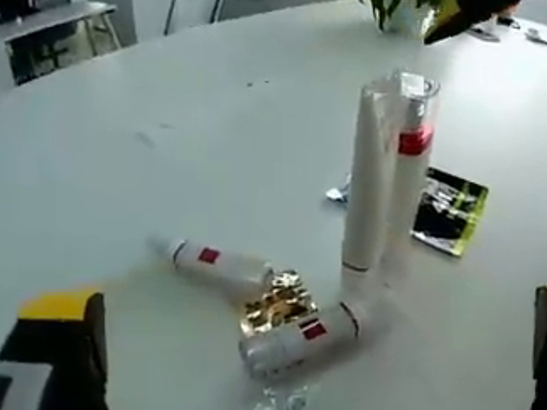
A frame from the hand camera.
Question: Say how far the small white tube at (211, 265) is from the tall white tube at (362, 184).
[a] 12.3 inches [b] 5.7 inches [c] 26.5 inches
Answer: b

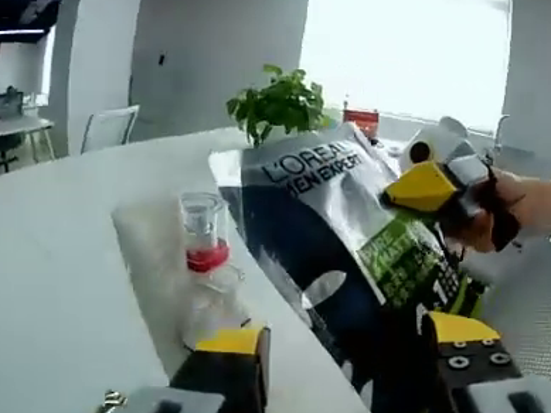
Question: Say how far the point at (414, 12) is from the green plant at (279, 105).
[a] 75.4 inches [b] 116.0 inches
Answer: a

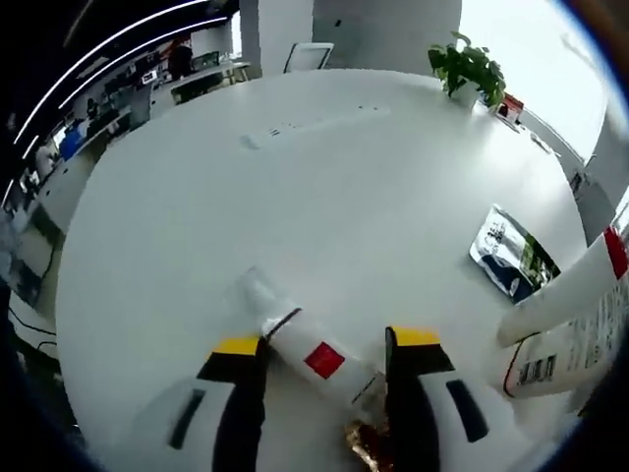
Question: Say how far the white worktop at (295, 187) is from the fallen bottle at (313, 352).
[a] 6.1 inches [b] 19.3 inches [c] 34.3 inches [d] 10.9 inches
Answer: a

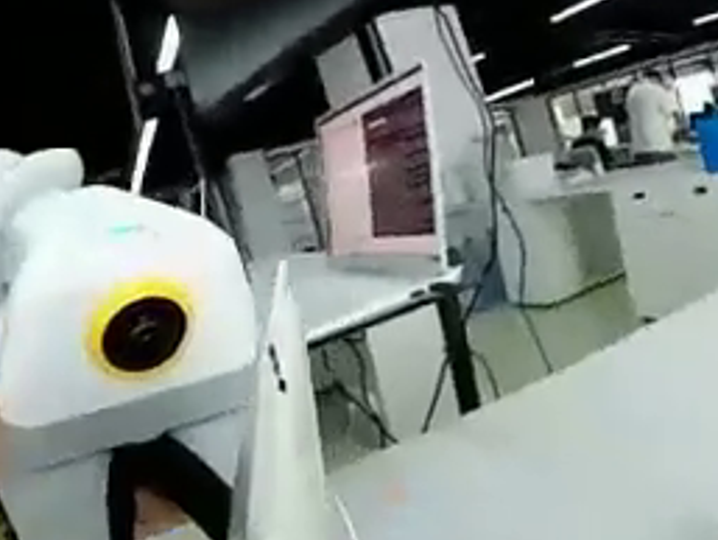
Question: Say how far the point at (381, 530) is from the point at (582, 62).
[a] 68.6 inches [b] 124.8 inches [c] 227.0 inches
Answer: c

